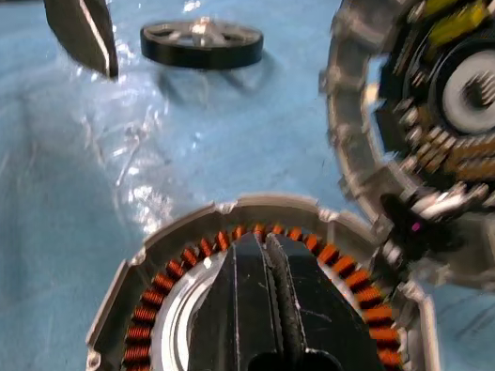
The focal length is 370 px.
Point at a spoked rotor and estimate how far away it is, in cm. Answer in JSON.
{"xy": [201, 45], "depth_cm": 22.7}
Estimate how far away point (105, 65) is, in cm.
10.8
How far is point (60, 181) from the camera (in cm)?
21.0
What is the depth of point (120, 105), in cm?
25.6
